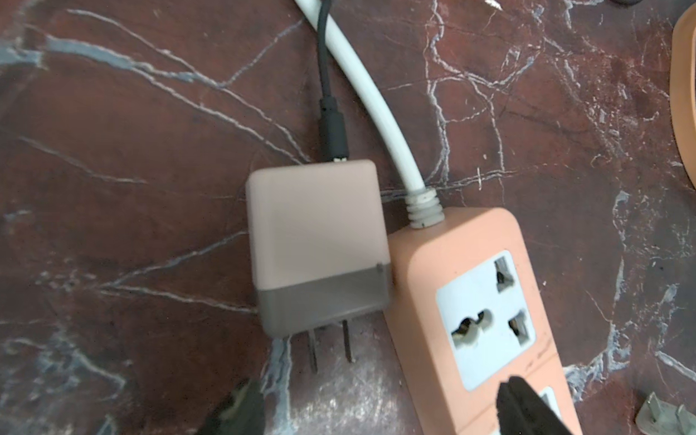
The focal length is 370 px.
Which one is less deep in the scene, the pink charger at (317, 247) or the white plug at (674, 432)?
pink charger
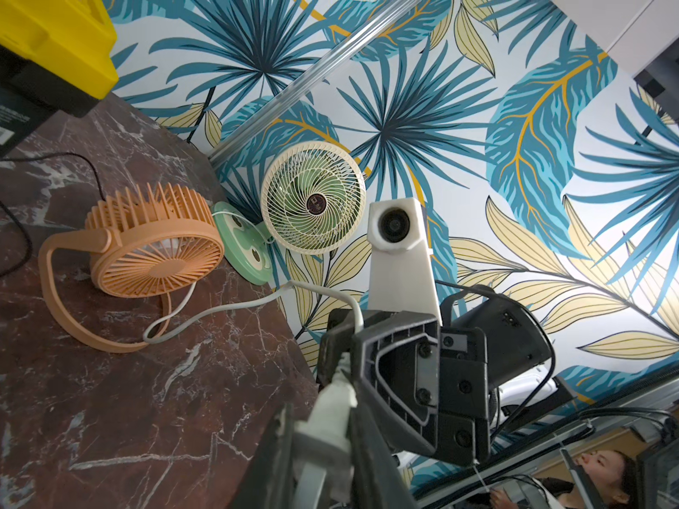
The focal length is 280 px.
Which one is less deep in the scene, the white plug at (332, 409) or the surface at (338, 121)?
white plug at (332, 409)
